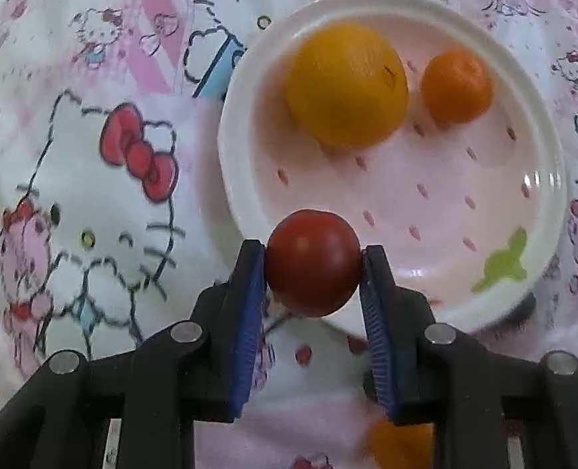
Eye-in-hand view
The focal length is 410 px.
Checking: how far is pixel (458, 349) from pixel (392, 452) (cm)? Digits only.
12.8
Compare the depth of pixel (458, 349) and pixel (575, 141); which is closer to the camera?
pixel (458, 349)
Distance from camera to pixel (221, 40): does it exceed 10 cm?
Yes
Work out which of pixel (392, 452) and pixel (518, 410) is closer to the camera.
pixel (518, 410)
